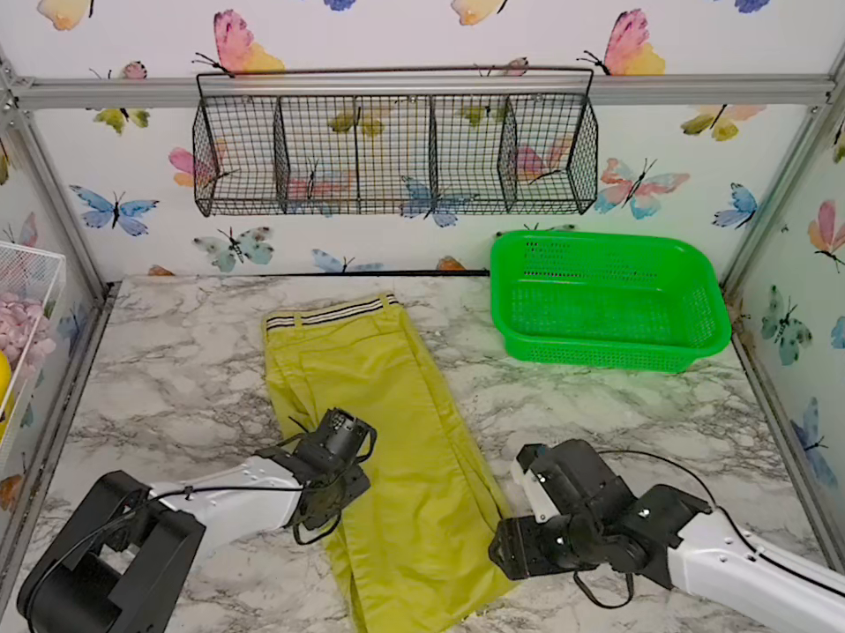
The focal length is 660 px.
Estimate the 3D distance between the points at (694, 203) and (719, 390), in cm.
32.3
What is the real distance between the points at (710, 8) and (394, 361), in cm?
67.0
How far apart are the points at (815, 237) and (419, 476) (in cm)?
71.5
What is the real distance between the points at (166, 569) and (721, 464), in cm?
85.1
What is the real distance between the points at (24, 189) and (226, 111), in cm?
36.0
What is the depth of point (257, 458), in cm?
67.7
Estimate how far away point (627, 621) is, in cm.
85.9
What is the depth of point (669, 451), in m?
1.018
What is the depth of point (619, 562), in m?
0.604
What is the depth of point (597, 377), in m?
1.110
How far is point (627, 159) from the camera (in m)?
1.088
